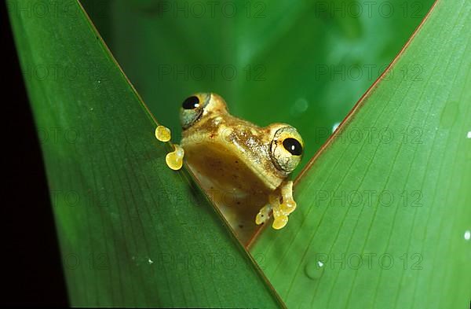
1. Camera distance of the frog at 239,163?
8.2 cm
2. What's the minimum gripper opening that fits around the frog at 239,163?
1.0 cm
